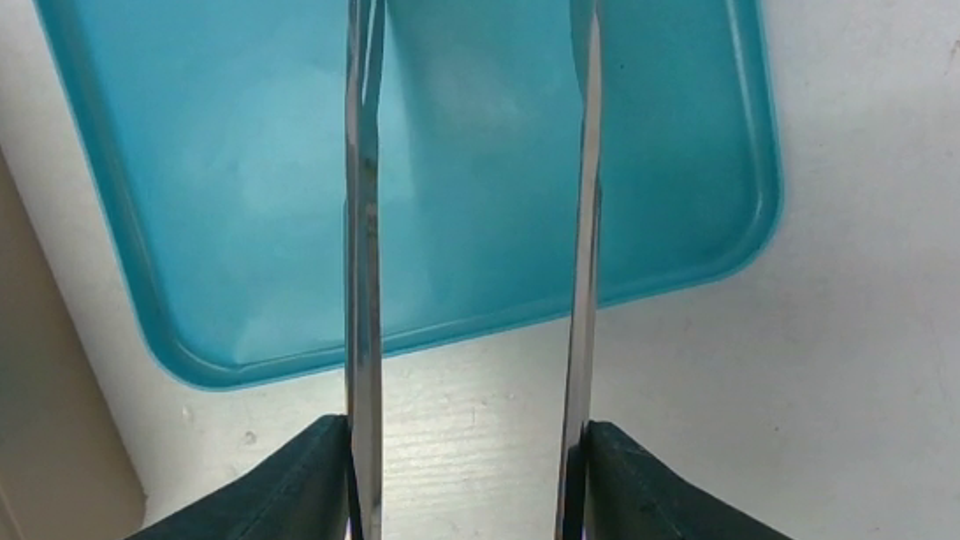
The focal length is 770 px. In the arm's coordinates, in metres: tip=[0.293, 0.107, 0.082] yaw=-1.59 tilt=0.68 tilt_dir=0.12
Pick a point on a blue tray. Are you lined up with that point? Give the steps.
Blue tray: pixel (192, 6)
Where the gripper would land if lowered straight down: (496, 349)
Error right in the picture ≈ -0.086 m
Error up in the picture ≈ 0.096 m
Picture right, in the arm's axes = (cos(yaw), sin(yaw)) = (cos(-1.59), sin(-1.59)) = (-0.019, -1.000)
Picture up, in the arm's axes = (-sin(yaw), cos(yaw)) = (1.000, -0.019)
Move = error right × picture right + error up × picture up = -0.086 × (-0.019, -1.000) + 0.096 × (1.000, -0.019) = (0.098, 0.084) m
Target = tip + move = (0.293, 0.107) + (0.098, 0.084) = (0.391, 0.191) m
Distance to move = √(0.098² + 0.084²) = 0.129 m
Lined up (within 0.02 m)? 0.129 ≥ 0.02, so no
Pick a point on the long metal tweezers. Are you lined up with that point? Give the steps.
Long metal tweezers: pixel (363, 34)
Where the gripper would land if lowered straight down: (496, 349)
Error right in the picture ≈ -0.037 m
Error up in the picture ≈ 0.088 m
Picture right, in the arm's axes = (cos(yaw), sin(yaw)) = (cos(-1.59), sin(-1.59)) = (-0.019, -1.000)
Picture up, in the arm's axes = (-sin(yaw), cos(yaw)) = (1.000, -0.019)
Move = error right × picture right + error up × picture up = -0.037 × (-0.019, -1.000) + 0.088 × (1.000, -0.019) = (0.089, 0.035) m
Target = tip + move = (0.293, 0.107) + (0.089, 0.035) = (0.382, 0.142) m
Distance to move = √(0.089² + 0.035²) = 0.096 m
Lined up (within 0.02 m)? 0.096 ≥ 0.02, so no
